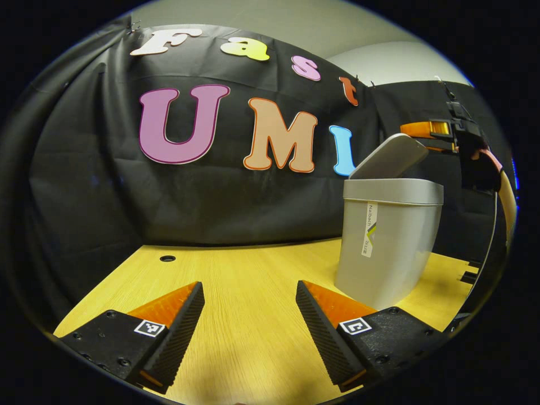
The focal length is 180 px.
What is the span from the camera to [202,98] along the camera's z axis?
49.3 centimetres

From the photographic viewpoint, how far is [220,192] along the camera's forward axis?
56.6 cm

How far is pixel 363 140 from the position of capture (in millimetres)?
856

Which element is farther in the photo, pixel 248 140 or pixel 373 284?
pixel 248 140

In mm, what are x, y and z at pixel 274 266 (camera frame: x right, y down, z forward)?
(16, 212, 496)

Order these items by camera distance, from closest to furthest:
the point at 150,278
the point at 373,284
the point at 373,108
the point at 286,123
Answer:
the point at 373,284 < the point at 150,278 < the point at 286,123 < the point at 373,108

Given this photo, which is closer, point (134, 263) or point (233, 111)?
point (134, 263)

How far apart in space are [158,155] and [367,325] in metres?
0.619

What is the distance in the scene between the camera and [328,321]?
0.078m

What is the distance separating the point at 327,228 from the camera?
763mm

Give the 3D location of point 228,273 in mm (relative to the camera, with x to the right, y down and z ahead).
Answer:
(-108, 214, 436)

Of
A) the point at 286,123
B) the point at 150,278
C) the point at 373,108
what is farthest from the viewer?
the point at 373,108

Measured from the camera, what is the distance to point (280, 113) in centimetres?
62.9

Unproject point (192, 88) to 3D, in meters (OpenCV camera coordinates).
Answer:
(-0.258, -0.470, 0.473)

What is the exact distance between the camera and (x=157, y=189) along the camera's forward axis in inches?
19.21

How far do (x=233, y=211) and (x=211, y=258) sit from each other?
192mm

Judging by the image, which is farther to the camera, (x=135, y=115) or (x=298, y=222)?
(x=298, y=222)

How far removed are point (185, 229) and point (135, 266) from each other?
22.2 cm

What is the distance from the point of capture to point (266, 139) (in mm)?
608

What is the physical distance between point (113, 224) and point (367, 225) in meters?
0.721

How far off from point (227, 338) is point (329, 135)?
88.2cm

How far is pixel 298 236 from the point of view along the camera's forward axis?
2.322 ft

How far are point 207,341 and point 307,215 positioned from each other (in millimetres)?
608
